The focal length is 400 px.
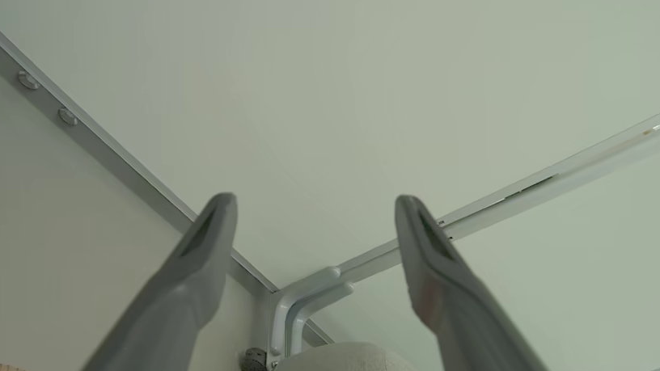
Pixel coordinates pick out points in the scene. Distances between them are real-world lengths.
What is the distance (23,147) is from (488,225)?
2.791 feet

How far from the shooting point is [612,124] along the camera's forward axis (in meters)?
0.71

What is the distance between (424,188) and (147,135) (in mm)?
512

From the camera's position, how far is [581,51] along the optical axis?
632 millimetres

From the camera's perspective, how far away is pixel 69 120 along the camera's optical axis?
0.68 metres

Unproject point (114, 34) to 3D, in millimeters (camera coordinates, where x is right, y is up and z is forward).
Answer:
(-315, 222, 559)

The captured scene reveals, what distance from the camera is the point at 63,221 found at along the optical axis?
1.907 feet

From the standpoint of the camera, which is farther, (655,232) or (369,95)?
(655,232)

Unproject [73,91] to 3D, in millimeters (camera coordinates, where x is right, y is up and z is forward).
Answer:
(-409, 150, 604)

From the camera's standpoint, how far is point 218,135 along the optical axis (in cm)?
67.2

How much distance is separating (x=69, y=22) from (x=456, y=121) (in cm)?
62.4

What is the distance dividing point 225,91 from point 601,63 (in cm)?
59.8

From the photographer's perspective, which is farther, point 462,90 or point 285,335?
point 285,335

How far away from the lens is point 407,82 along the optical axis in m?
0.64

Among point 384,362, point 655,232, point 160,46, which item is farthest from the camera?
point 655,232

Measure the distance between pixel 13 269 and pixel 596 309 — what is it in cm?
121.8

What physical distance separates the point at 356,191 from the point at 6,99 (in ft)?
2.00

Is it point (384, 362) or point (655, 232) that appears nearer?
point (384, 362)

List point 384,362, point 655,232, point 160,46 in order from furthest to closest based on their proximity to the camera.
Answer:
point 655,232 > point 384,362 > point 160,46

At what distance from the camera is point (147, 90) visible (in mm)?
614

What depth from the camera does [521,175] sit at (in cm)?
77.4

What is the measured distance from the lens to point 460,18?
59.0 centimetres

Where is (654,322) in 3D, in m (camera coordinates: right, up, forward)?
(0.854, -0.362, 1.063)
